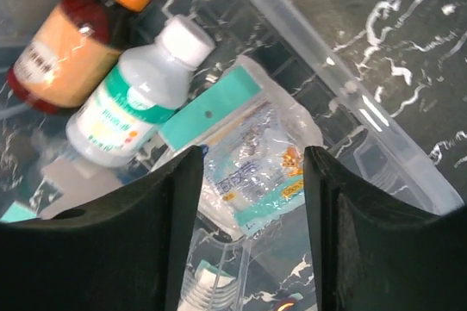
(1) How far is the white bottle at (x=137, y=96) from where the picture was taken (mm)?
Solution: 191 millimetres
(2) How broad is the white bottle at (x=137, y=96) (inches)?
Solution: 1.7 inches
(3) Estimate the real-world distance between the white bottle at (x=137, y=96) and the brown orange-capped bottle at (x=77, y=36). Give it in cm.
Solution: 4.6 centimetres
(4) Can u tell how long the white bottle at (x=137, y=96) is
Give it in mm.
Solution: 104 millimetres
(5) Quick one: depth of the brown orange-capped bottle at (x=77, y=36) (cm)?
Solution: 18.5 centimetres
